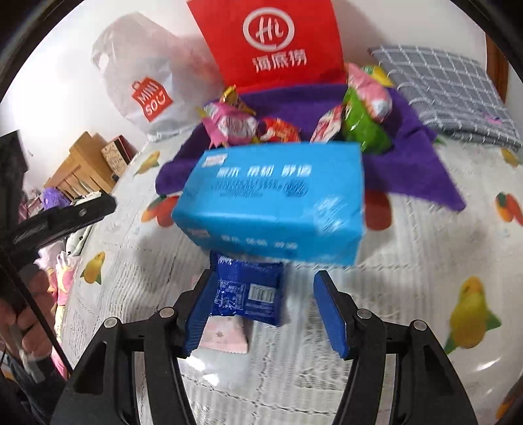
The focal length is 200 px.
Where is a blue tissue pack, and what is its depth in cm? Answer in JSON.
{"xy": [289, 201], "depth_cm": 12.9}
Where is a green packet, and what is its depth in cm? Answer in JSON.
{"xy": [358, 127], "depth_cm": 17.9}
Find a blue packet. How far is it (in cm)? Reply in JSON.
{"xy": [249, 291], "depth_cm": 14.2}
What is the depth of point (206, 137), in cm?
29.4
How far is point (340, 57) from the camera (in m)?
0.235
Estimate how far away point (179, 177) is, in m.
0.247
